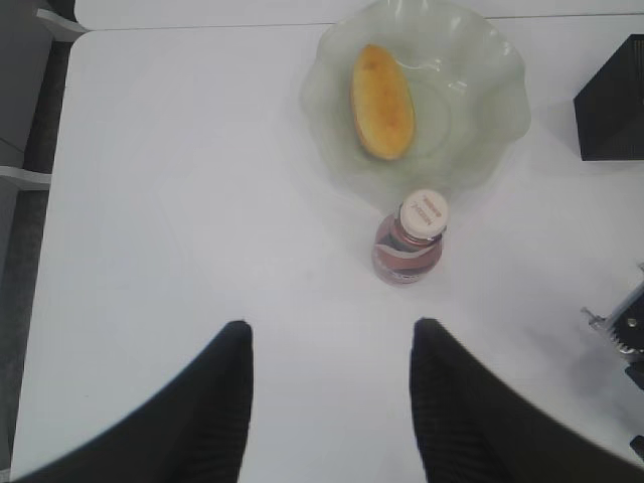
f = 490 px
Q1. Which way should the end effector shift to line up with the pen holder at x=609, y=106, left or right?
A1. right

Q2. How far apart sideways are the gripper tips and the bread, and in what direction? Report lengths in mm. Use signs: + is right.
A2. 50

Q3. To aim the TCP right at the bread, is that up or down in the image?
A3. up

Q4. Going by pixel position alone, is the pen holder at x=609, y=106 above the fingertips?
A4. yes

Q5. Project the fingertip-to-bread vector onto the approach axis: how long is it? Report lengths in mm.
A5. 377

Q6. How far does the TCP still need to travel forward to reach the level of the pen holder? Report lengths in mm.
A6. 367

